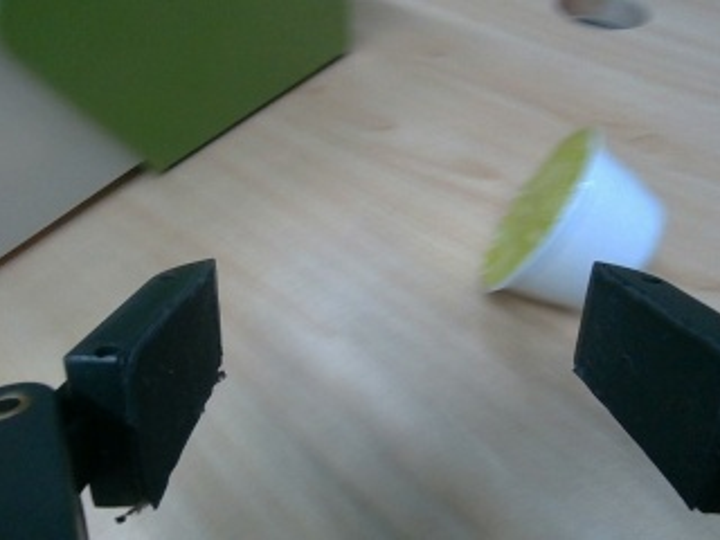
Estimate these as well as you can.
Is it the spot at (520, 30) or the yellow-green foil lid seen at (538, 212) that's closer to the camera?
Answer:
the yellow-green foil lid seen at (538, 212)
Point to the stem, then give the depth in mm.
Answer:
This image doesn't seem to have a stem in it.
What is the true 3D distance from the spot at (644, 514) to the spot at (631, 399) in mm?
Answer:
It's about 58 mm.
